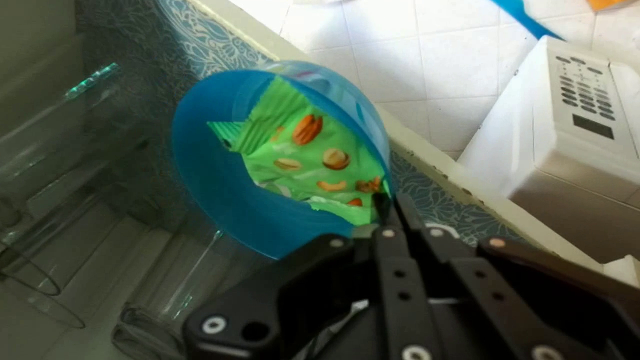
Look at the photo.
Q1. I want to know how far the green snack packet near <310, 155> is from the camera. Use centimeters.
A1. About 17.3cm.

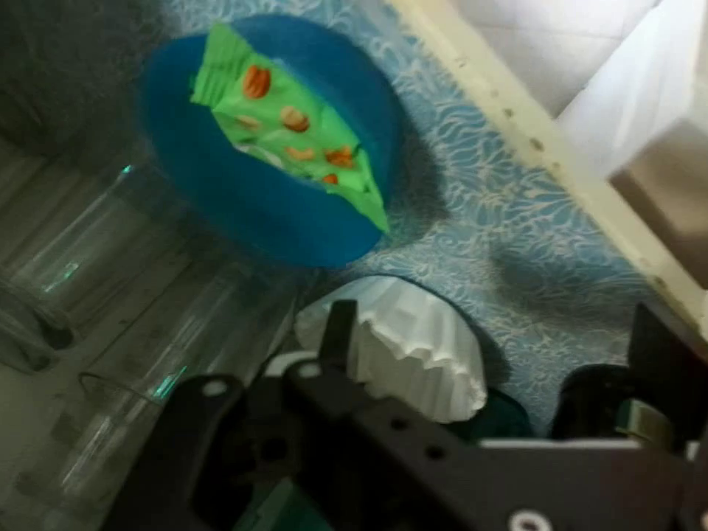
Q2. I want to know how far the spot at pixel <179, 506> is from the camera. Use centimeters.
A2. About 8.1cm.

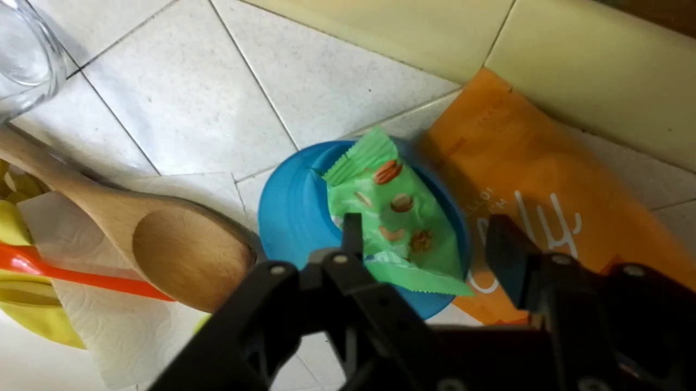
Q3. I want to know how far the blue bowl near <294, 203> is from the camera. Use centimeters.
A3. About 25.3cm.

